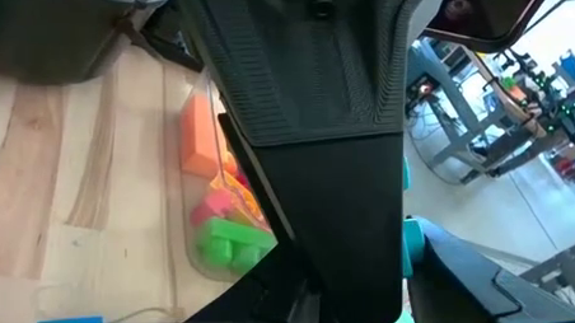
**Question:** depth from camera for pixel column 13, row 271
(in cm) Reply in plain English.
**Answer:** Measured from the camera, pixel column 13, row 271 is 30.9 cm away.

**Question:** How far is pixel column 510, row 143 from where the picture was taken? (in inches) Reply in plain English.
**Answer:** The distance from the camera to pixel column 510, row 143 is 134.8 in.

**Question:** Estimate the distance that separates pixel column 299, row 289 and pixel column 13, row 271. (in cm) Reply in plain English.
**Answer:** The real-world distance between pixel column 299, row 289 and pixel column 13, row 271 is approximately 31.4 cm.

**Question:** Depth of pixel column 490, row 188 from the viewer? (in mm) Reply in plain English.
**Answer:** The distance from the camera to pixel column 490, row 188 is 4045 mm.

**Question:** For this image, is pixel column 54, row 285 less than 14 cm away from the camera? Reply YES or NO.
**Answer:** NO

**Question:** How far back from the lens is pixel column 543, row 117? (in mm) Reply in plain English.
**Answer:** The z-distance from the camera to pixel column 543, row 117 is 3339 mm.

